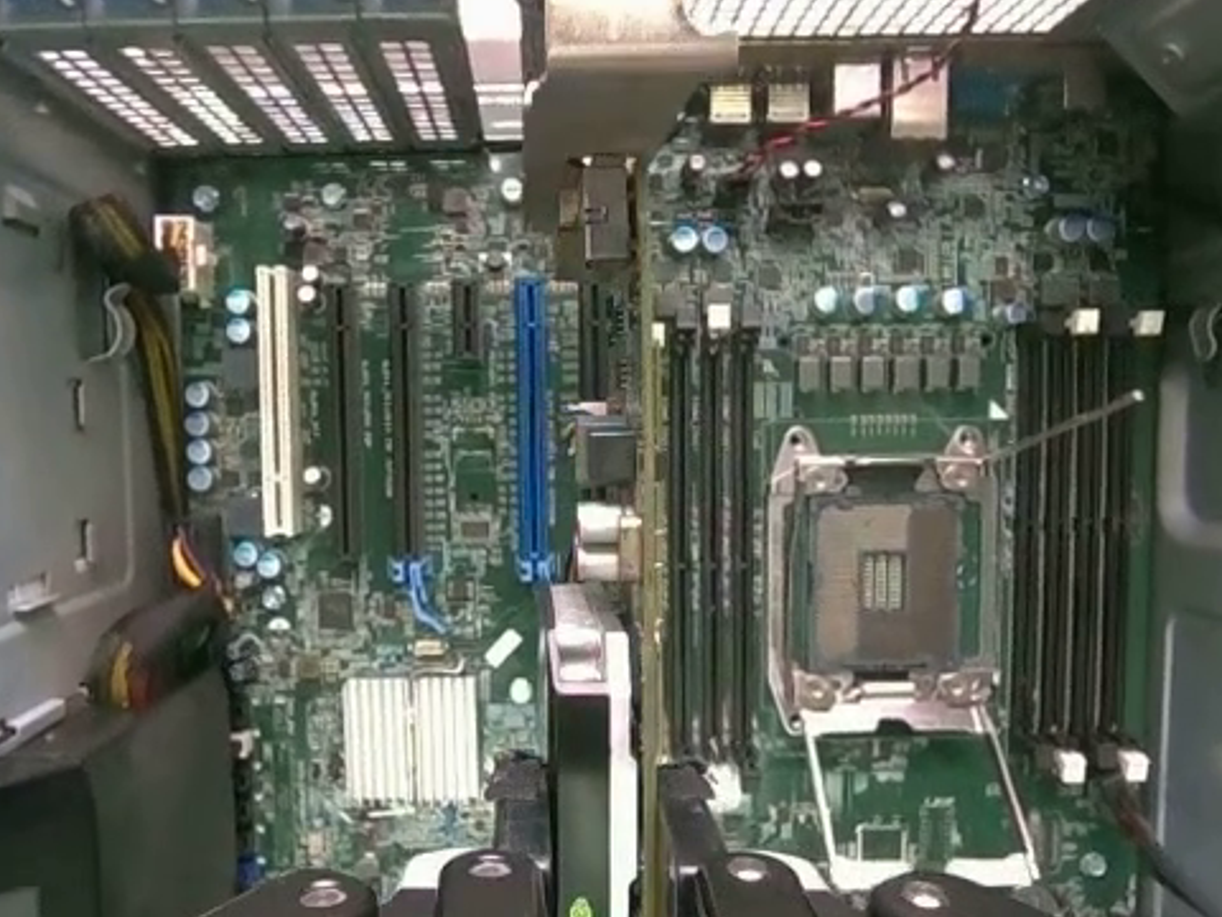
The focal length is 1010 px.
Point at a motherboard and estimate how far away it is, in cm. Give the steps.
Position in the image: (882, 337)
Edges: (194, 504), (1146, 504)
Span in pixels = 1146 − 194 = 952 px
True span ≈ 31.7 cm
Depth = focal length × true span ÷ span in pixels = 1010 × 31.7 ÷ 952 = 33.6 cm
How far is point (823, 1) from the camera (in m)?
0.260
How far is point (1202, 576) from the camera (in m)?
0.312
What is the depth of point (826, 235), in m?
0.328
